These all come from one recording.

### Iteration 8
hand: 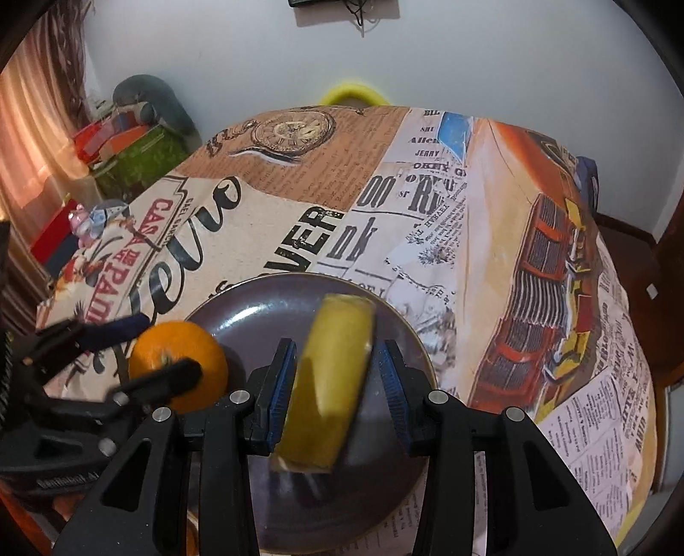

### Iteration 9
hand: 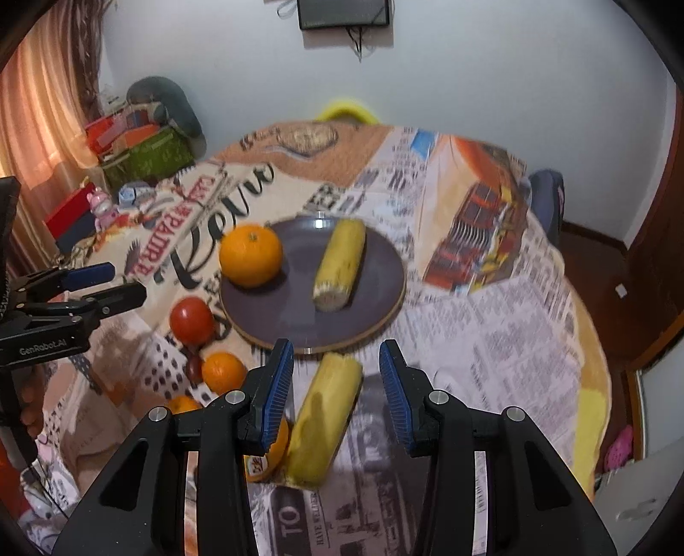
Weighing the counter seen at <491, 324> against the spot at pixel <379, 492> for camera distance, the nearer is the spot at pixel <379, 492>.
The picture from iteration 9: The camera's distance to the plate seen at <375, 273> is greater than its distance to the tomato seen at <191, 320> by 5.6 centimetres.
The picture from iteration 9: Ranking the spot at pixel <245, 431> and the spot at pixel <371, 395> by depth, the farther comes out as the spot at pixel <371, 395>.
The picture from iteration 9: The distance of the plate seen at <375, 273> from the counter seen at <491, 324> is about 13.2 centimetres.
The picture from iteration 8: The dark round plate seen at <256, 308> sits 19.5 centimetres from the camera.
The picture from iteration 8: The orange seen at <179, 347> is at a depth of 13.0 centimetres.
